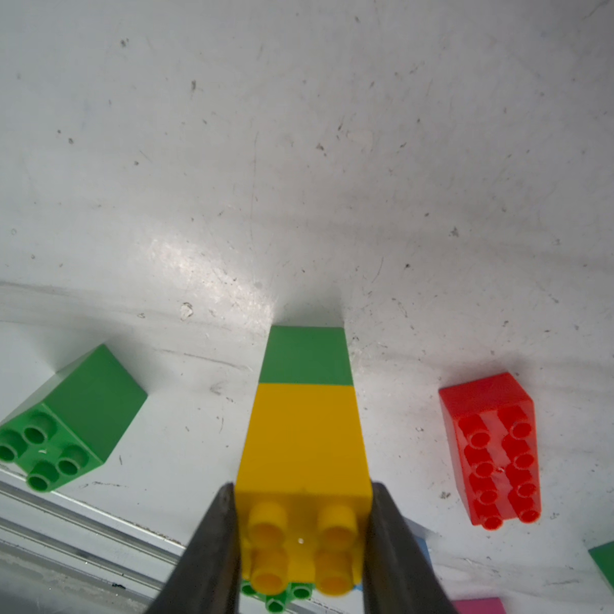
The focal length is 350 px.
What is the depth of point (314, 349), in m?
0.138
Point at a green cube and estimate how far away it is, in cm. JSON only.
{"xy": [62, 431], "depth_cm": 12.4}
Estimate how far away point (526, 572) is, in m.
0.205
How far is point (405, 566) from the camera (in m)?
0.065
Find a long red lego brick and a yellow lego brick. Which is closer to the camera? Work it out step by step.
Long red lego brick: at (488, 408), depth ≈ 14.1 cm
Yellow lego brick: at (304, 480), depth ≈ 8.9 cm
Compare the depths: 8.9 < 14.1
Closer to the camera: yellow lego brick
